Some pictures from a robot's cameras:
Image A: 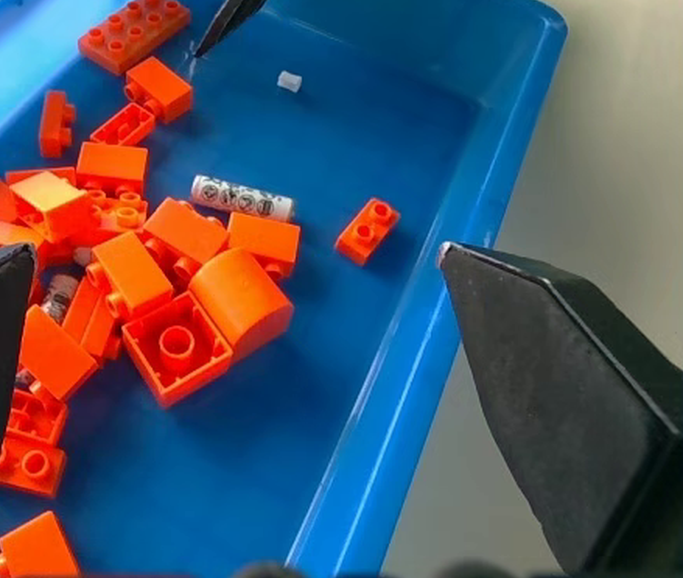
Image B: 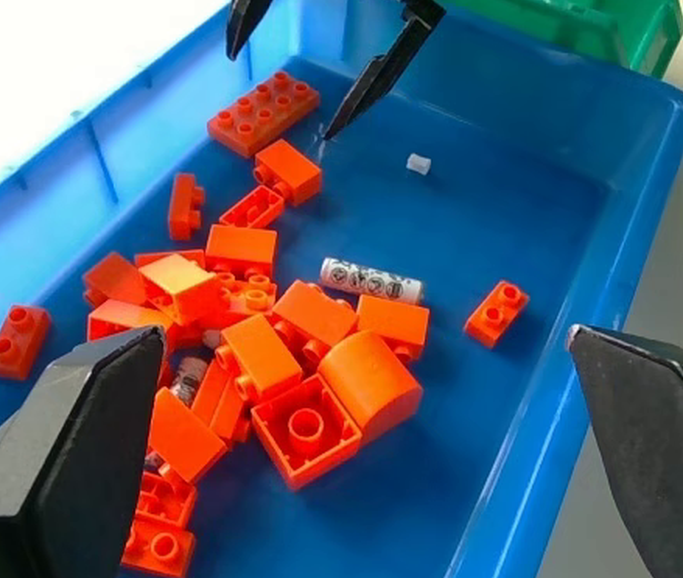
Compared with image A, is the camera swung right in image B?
no

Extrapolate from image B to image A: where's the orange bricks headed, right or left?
left

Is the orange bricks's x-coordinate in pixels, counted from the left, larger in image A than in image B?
no

